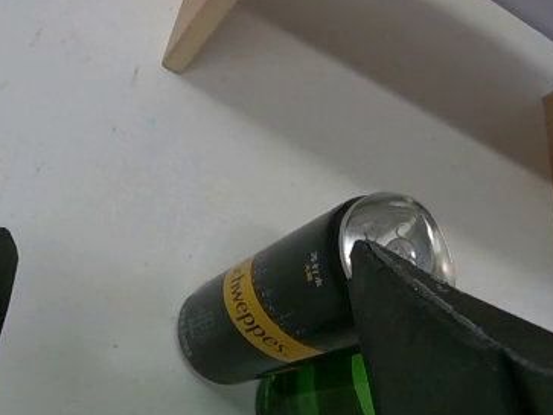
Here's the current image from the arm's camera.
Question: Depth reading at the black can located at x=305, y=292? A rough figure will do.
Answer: 23 cm

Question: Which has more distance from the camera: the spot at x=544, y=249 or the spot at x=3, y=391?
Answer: the spot at x=544, y=249

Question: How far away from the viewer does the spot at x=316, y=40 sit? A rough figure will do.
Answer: 48 cm

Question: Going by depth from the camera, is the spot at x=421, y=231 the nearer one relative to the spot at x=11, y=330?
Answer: yes

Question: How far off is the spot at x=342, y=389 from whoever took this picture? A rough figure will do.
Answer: 27 cm

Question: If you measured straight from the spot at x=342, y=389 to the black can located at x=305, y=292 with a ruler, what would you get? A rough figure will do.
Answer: 7 cm

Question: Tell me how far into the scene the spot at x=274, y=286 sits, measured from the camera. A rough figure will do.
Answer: 24 cm

